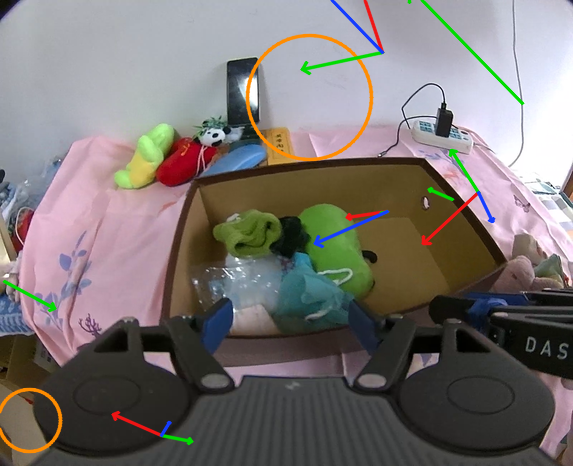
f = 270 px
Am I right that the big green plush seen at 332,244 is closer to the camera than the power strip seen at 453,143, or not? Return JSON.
{"estimate": true}
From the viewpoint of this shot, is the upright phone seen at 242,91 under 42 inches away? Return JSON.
{"estimate": true}
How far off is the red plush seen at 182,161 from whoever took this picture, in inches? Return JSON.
{"estimate_in": 19.7}
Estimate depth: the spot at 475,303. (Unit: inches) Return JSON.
{"estimate_in": 4.6}
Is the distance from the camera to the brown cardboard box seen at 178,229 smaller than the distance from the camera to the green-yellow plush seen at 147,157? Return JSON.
{"estimate": true}
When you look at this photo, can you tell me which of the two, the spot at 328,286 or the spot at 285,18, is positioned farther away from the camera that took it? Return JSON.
{"estimate": "spot at 285,18"}
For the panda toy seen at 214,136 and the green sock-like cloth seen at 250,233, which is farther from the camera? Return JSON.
{"estimate": "panda toy"}
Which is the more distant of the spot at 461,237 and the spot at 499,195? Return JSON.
{"estimate": "spot at 499,195"}
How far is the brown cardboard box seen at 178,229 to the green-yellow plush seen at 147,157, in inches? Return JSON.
{"estimate_in": 12.6}
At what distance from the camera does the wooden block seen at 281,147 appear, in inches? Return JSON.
{"estimate_in": 22.5}
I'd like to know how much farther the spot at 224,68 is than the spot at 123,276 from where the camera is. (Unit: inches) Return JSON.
{"estimate_in": 6.1}
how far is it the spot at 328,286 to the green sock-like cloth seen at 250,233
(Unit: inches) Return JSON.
{"estimate_in": 4.1}
